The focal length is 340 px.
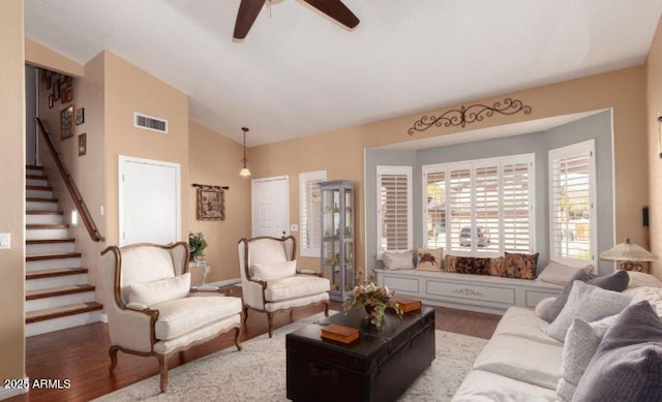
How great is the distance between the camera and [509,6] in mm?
3041

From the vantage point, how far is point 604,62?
11.9 ft

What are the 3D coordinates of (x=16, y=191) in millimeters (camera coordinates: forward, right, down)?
(2760, -2528, -75)

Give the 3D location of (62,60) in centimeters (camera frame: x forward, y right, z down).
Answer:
(484, -378, -198)

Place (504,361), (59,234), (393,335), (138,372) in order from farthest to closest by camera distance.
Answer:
(59,234) → (138,372) → (393,335) → (504,361)

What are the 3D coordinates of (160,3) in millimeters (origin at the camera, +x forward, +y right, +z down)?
(3711, -1836, -2132)

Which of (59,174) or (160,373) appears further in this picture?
(59,174)

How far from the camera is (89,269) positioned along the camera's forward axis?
4863 millimetres

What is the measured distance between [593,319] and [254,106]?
16.6ft

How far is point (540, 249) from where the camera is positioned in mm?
4785

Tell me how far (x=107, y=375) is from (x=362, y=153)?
14.3ft

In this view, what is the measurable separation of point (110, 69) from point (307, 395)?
4751 millimetres

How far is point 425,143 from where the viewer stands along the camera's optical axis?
17.6 feet

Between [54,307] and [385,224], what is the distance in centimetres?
473

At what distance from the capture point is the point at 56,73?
19.3ft

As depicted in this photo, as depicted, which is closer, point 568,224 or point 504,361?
point 504,361

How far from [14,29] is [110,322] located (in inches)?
100

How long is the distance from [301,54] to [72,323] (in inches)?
173

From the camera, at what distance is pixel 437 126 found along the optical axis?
4.99 metres

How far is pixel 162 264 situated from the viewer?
3609 millimetres

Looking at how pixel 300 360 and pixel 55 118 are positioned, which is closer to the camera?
pixel 300 360

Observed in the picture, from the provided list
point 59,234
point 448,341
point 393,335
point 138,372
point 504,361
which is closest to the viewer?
point 504,361

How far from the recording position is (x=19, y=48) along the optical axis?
278cm
